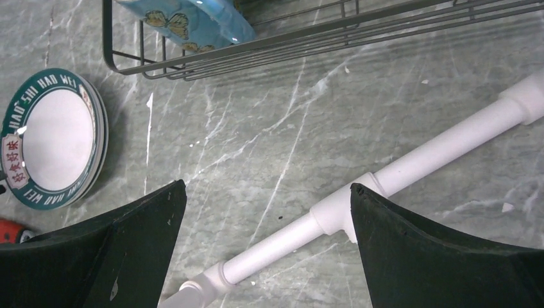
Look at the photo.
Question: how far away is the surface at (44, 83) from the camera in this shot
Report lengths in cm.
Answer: 40.7 cm

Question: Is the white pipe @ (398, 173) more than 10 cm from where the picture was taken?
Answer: Yes

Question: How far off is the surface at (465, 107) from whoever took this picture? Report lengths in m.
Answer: 0.259 m

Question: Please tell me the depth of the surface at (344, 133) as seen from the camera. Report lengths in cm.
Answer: 29.3 cm

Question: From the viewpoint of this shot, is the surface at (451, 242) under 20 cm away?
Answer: Yes

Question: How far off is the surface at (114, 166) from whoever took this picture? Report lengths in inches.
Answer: 15.4 in

